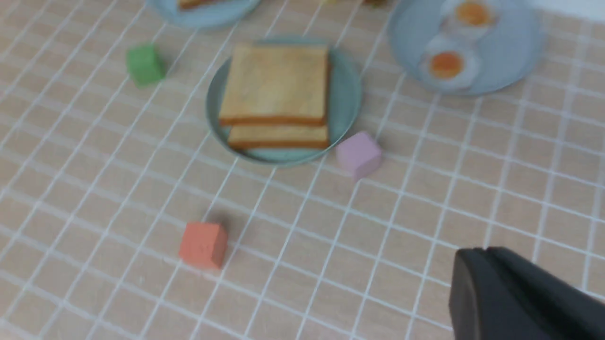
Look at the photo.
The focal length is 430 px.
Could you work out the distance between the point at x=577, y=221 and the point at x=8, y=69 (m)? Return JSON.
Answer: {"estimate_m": 0.743}
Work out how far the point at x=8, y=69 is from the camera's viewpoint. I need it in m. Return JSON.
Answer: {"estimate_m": 0.601}
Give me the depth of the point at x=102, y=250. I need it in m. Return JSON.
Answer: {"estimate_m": 0.473}
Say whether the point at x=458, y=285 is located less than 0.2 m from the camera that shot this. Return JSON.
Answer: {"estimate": true}
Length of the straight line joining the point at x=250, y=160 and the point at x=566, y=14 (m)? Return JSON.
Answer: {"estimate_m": 0.452}
